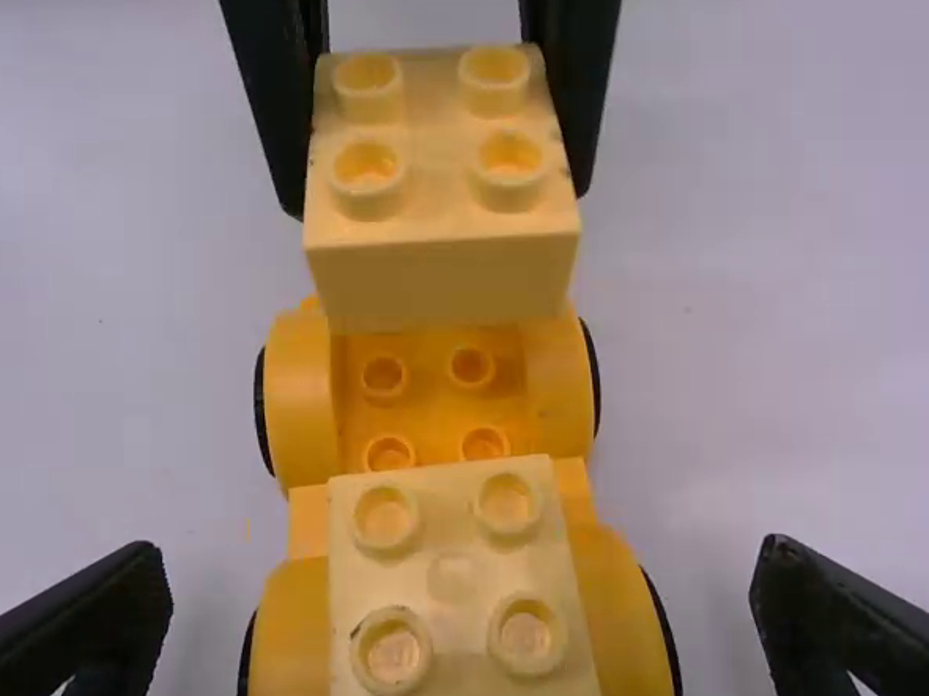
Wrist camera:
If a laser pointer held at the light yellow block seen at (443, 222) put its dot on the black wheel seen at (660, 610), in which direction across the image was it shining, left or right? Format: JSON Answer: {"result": "right"}
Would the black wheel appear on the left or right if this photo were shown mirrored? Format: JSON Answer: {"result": "left"}
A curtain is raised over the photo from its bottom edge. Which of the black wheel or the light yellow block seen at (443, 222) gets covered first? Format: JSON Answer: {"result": "the black wheel"}
